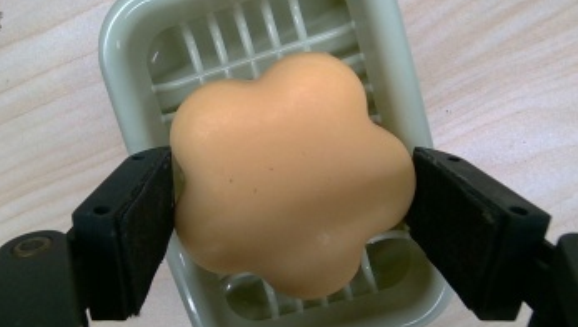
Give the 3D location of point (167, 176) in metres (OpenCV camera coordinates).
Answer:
(-0.030, 0.003, 0.088)

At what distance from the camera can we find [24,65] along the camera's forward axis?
13.2 centimetres

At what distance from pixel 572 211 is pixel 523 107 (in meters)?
0.044

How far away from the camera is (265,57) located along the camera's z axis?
0.126 metres

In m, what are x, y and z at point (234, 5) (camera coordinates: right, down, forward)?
(-0.018, -0.052, 0.118)

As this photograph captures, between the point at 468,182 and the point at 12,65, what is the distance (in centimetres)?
16.0

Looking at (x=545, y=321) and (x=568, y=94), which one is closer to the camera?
(x=545, y=321)

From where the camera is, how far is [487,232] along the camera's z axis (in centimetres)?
7.4

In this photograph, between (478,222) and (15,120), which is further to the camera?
(15,120)

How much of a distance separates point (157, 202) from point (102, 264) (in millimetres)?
19

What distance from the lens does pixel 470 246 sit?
7.8 cm

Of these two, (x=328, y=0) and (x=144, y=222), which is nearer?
(x=144, y=222)

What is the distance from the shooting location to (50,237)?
0.216 feet

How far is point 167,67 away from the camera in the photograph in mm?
125

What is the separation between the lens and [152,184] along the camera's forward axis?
7.9 cm

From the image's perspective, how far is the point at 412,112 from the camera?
0.382ft

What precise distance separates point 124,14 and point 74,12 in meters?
0.040

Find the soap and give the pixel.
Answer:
(292, 197)
